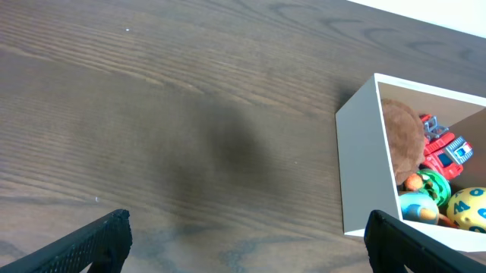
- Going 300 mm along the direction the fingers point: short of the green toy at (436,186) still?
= No.
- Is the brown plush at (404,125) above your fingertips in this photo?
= Yes.
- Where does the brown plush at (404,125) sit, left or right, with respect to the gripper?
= right
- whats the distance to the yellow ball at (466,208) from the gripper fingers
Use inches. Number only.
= 12.7
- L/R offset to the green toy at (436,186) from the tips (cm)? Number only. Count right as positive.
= 24.5
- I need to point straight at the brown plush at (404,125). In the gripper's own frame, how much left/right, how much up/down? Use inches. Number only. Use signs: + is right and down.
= 7.8, 1.9
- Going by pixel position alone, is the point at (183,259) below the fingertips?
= Yes.
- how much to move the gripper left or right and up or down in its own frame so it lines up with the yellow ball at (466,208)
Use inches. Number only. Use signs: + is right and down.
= 10.2, 5.0
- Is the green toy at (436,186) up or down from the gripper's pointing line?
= down
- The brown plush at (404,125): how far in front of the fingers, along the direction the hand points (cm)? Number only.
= 20.8
